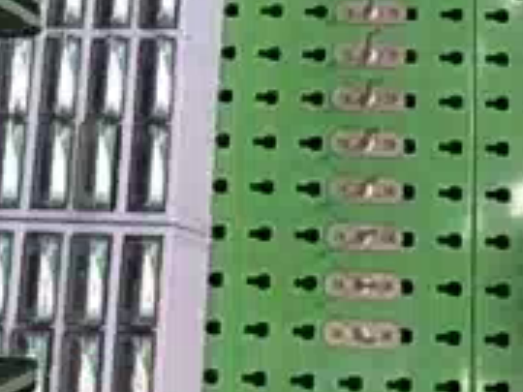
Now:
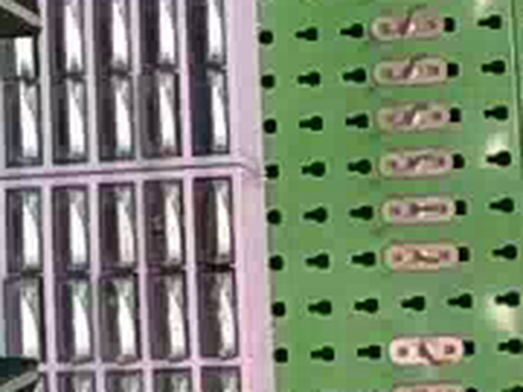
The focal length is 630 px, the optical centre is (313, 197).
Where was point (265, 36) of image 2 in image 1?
[225, 95]
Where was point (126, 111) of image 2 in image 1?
[64, 160]
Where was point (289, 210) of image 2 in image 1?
[231, 273]
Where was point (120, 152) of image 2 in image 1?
[52, 201]
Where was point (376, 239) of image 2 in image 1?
[318, 312]
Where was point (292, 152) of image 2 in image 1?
[240, 214]
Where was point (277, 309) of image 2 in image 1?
[209, 376]
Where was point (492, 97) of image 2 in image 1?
[448, 177]
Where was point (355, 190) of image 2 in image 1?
[301, 259]
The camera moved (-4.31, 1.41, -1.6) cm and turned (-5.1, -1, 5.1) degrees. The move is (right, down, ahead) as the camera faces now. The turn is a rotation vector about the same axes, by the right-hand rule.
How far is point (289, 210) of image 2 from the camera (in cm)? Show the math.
Same point in image 1: (231, 273)
Lens distortion: small
With the camera's turn undone = (231, 273) rotated by (5.1, 1, -5.1) degrees = (247, 223)
Parallax in x = 247 - 289 = -42 px
Pixels from centre = 247 - 313 = -66 px
Depth = (focal length * move right - pixels from centre * move ahead) / parallax = (630 * (-4.31) - (-66) * (-1.6)) / (-42) = (-2715.3 - 105.6) / (-42) = -2820.9 / (-42) = 67.2 cm
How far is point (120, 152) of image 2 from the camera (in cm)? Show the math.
Same point in image 1: (52, 201)
Lens distortion: small
With the camera's turn undone = (52, 201) rotated by (5.1, 1, -5.1) degrees = (63, 168)
Parallax in x = 63 - 120 = -57 px
Pixels from centre = 63 - 313 = -250 px
Depth = (focal length * move right - pixels from centre * move ahead) / parallax = (630 * (-4.31) - (-250) * (-1.6)) / (-57) = (-2715.3 - 400) / (-57) = -3115.3 / (-57) = 54.7 cm
